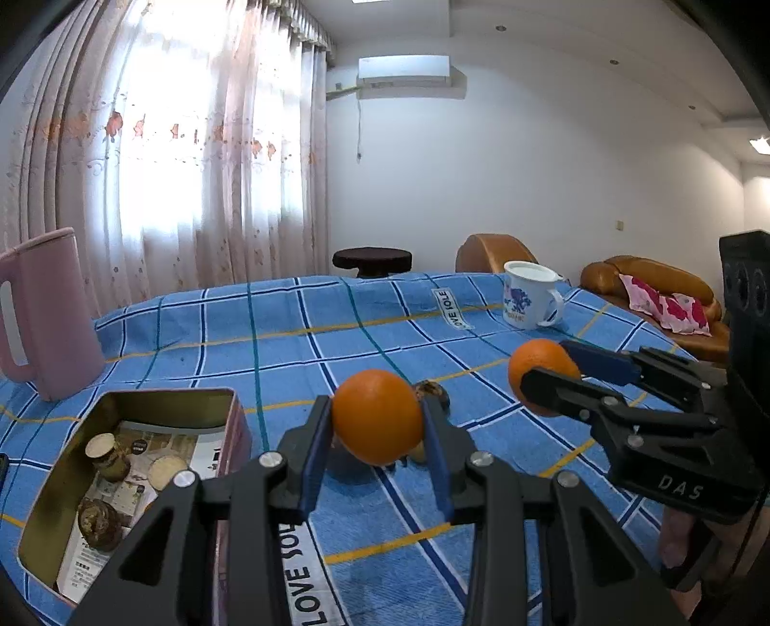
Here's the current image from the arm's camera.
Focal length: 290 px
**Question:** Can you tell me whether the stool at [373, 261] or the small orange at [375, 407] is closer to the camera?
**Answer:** The small orange.

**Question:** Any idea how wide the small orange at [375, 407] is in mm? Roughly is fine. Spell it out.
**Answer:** Thirty-four millimetres.

